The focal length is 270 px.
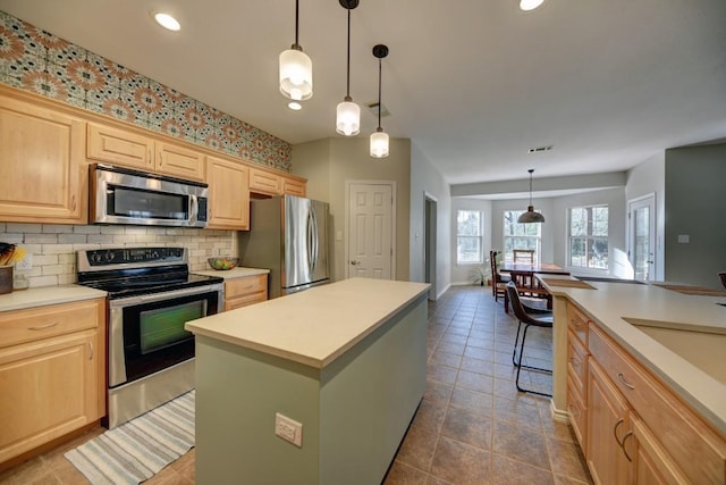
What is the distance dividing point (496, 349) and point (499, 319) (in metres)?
1.24

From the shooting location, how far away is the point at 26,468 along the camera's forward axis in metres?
1.47

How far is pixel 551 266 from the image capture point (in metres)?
5.11

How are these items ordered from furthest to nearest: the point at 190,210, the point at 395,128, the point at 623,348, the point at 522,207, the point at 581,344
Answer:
the point at 522,207, the point at 395,128, the point at 190,210, the point at 581,344, the point at 623,348

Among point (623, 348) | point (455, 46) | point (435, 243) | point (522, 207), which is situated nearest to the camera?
point (623, 348)

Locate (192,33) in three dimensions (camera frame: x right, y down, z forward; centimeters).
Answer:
(-119, -146, 186)

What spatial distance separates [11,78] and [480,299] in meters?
6.51

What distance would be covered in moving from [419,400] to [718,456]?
1596 mm

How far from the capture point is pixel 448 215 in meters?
6.72

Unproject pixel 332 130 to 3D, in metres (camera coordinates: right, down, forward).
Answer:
(-0.39, -1.45, 3.44)

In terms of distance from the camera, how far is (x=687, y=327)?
3.87 feet

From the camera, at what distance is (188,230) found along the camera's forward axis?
276cm

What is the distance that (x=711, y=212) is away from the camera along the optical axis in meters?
3.80

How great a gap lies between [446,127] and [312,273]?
8.17 feet

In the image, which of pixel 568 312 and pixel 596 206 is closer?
pixel 568 312

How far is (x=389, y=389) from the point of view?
1.44m

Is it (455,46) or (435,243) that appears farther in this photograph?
(435,243)

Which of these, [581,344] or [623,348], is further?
[581,344]

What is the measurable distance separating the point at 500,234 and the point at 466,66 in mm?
6154

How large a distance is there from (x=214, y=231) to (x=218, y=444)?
7.81ft

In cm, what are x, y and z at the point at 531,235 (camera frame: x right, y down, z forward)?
(454, -18, 719)

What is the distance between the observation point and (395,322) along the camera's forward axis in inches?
60.1

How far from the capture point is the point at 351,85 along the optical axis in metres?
2.46
